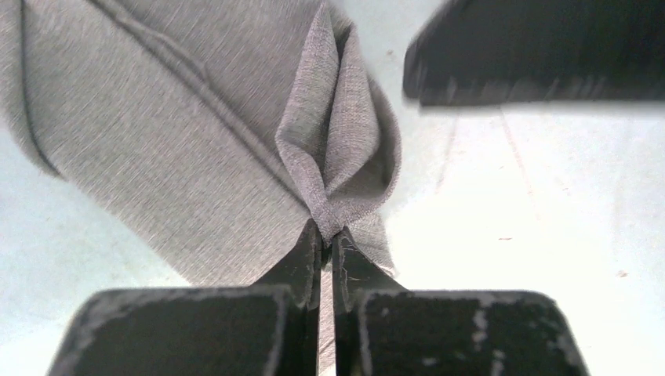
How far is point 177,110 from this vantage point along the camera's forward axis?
171mm

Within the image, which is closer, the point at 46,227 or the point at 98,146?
the point at 98,146

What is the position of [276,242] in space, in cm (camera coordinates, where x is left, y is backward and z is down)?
(3.0, -17.8, 2.8)

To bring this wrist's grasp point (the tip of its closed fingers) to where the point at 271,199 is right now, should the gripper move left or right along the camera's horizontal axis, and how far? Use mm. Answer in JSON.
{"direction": "left", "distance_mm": 30}

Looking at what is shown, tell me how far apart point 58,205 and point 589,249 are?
0.967 ft

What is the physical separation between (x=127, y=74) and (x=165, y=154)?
0.044 m

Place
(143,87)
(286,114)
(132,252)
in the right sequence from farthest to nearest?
(132,252) > (143,87) > (286,114)

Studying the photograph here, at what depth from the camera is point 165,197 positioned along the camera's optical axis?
0.575ft

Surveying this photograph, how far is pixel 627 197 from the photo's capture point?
0.165 m

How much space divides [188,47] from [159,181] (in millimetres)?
70

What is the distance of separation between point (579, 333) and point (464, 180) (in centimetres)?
10.8

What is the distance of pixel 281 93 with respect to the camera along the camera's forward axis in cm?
16.9

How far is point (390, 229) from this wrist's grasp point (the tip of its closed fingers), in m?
0.043

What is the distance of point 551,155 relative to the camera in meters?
0.164

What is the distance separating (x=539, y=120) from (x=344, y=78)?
0.317ft

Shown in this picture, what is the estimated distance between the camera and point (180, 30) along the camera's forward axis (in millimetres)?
168

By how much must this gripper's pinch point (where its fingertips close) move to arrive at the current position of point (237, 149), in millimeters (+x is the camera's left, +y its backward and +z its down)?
(47, -19, -38)

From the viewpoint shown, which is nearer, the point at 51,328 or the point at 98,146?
the point at 98,146

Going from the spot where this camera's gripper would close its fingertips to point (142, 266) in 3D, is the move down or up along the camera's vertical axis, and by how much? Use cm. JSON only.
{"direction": "down", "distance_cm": 2.8}

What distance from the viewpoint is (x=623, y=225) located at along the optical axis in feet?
0.550

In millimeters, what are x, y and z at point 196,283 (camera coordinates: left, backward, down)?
(76, -184, 51)

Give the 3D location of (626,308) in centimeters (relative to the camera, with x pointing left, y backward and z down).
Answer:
(-15.4, -17.6, 6.3)

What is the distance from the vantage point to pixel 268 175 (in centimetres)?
16.9

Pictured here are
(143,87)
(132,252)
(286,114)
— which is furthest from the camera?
(132,252)

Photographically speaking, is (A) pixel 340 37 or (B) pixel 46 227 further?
(B) pixel 46 227

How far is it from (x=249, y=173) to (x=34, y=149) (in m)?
0.109

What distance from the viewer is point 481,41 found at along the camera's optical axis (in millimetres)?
60
